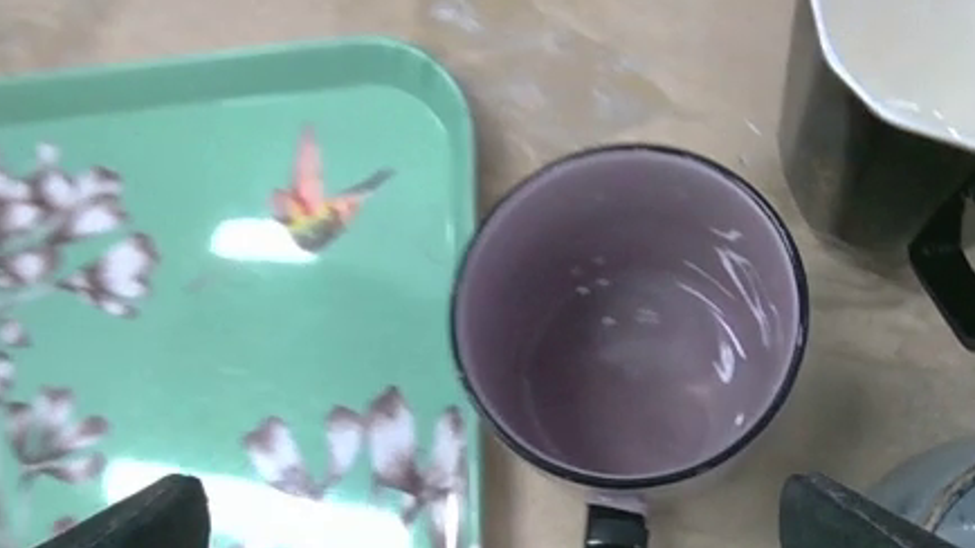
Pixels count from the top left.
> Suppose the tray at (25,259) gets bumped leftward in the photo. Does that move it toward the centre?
no
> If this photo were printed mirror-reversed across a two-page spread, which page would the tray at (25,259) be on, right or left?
right
